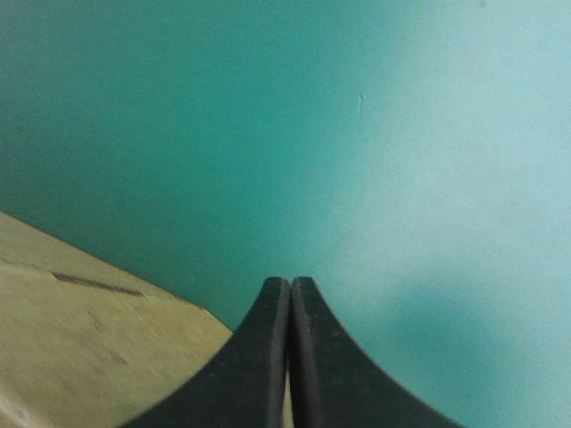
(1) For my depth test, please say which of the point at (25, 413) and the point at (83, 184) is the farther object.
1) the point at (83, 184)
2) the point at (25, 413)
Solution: 1)
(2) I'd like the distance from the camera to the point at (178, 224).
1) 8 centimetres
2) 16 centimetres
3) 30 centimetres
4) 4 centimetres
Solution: 3)
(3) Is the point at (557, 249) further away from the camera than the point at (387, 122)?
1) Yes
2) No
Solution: 2)
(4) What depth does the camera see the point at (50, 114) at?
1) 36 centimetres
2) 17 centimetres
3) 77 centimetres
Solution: 1)
